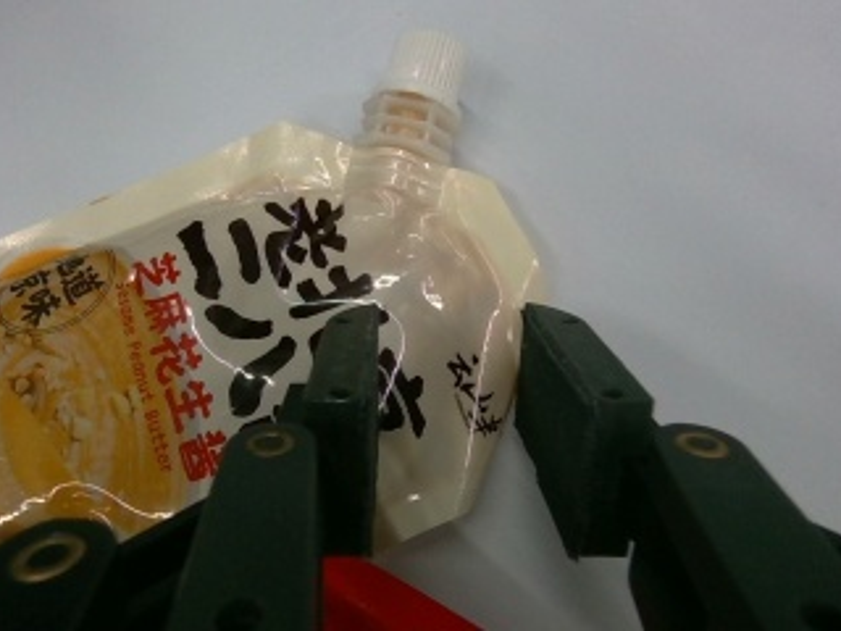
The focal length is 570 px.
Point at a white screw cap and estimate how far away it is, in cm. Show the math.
Location: (427, 61)
Edge pixels: (391, 55), (462, 77)
Apparent span = √((462 - 391)² + (77 - 55)²) = 74 px
Real span ≈ 1.6 cm
Distance = focal length · real span / apparent span = 570 · 1.6 / 74 = 12.3 cm
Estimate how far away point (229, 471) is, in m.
0.064
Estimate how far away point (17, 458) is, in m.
0.100
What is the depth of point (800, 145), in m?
0.126
